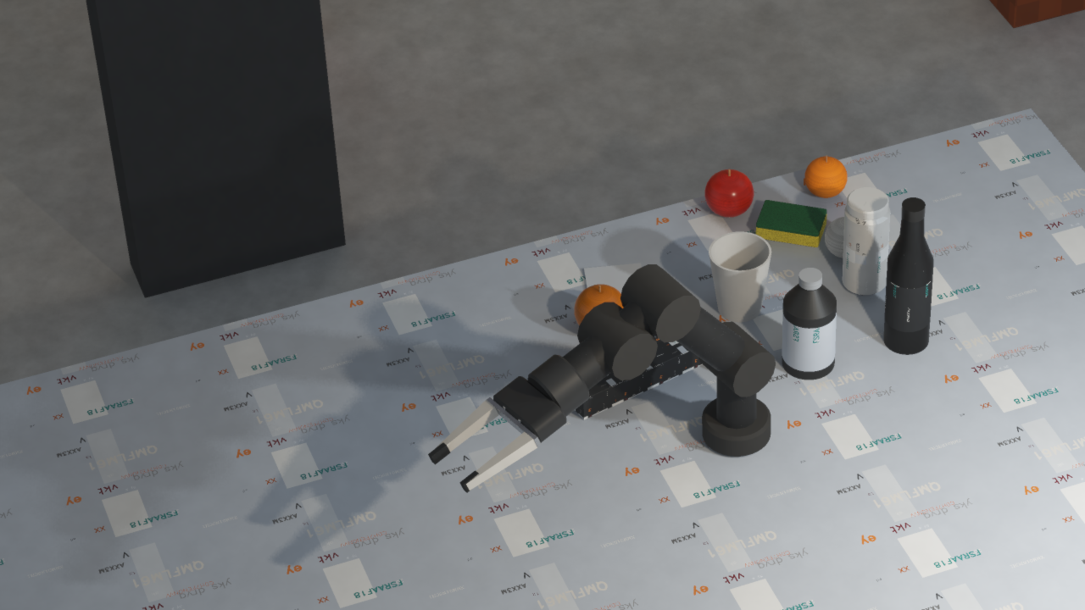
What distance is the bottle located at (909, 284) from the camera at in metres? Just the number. 3.86
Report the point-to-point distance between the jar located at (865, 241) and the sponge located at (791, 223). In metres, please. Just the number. 0.18
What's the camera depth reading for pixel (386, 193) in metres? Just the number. 5.46
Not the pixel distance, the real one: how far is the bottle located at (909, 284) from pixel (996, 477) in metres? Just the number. 0.28
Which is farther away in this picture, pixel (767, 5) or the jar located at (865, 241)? pixel (767, 5)
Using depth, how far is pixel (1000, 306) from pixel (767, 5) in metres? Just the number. 1.96
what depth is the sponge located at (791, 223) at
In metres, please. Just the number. 4.12
